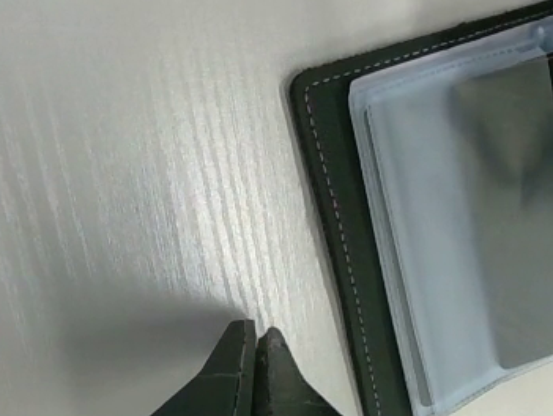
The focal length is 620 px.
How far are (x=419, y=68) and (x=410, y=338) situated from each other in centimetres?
6.9

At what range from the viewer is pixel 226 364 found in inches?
4.40

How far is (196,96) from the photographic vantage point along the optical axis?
13.7 cm

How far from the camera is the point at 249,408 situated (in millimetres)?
92

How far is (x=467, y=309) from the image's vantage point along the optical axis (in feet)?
0.558

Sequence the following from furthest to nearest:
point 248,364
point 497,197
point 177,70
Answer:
1. point 497,197
2. point 177,70
3. point 248,364

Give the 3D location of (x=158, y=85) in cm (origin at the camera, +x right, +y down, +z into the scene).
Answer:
(-2.5, -2.6, 13.3)

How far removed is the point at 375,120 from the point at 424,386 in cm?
7.4

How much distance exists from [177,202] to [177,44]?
3.4 centimetres

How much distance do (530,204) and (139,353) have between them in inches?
4.37

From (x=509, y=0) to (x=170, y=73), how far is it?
0.101m

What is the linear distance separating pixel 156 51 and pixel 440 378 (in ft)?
0.375

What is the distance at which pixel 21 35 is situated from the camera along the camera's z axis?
0.392 feet

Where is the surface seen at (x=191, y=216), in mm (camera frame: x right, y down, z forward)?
(-19, 2, 139)

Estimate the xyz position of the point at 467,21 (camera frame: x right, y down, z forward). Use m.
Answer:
(0.051, -0.049, 0.171)

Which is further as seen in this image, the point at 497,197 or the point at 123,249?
the point at 497,197

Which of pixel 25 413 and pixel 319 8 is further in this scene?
pixel 319 8

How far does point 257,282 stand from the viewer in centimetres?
14.9

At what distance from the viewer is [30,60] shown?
4.75 inches

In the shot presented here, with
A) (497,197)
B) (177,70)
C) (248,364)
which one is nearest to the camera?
(248,364)

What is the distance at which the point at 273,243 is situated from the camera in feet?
0.492

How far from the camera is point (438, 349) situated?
168 millimetres

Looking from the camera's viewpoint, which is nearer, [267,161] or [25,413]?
[25,413]
